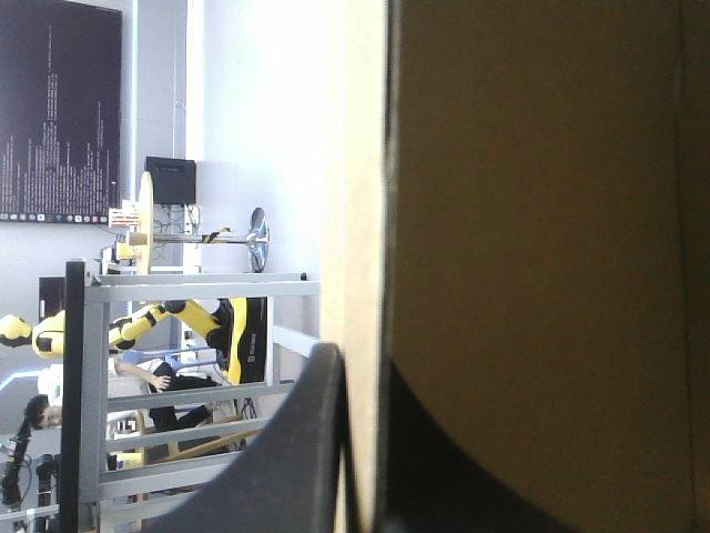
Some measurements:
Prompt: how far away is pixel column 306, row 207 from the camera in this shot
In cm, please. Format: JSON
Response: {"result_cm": 309.2}

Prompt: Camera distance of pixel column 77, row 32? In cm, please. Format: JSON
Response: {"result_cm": 498.7}

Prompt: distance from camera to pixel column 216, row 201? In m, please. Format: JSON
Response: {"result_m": 4.689}

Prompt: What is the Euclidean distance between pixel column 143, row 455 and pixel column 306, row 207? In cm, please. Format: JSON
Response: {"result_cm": 173.9}

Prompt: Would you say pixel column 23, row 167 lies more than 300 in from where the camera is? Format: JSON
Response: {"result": false}

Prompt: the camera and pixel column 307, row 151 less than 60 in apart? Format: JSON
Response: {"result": false}

